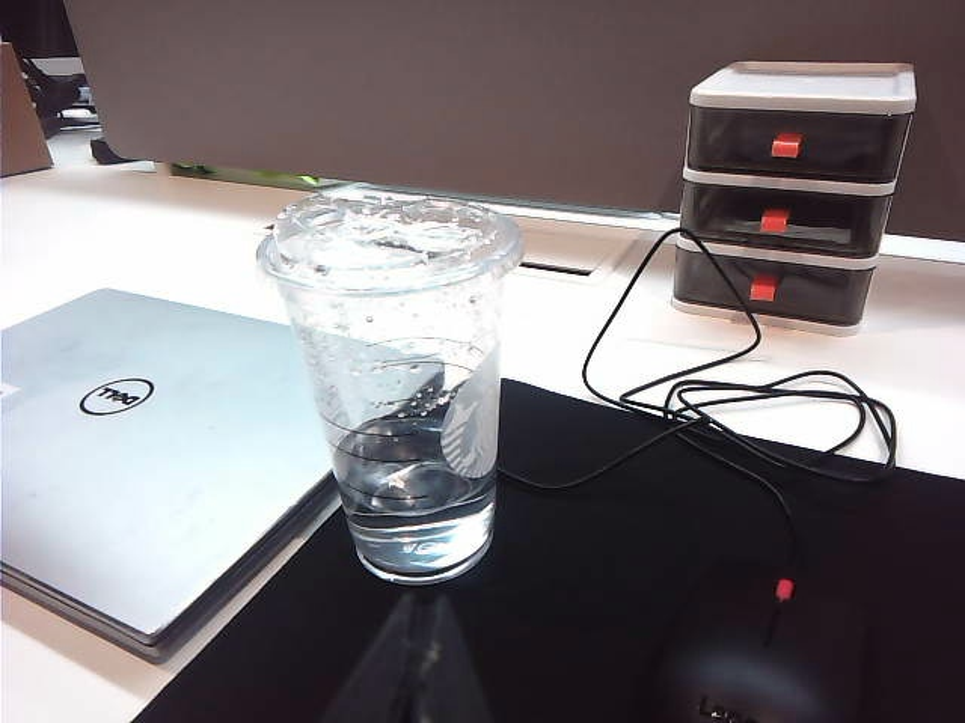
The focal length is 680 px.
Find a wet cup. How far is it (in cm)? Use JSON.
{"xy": [389, 285], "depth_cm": 21.5}
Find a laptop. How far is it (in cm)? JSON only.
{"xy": [166, 455], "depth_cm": 35.3}
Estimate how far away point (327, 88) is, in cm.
77.3
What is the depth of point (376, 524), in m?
0.27
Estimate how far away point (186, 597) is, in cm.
27.2
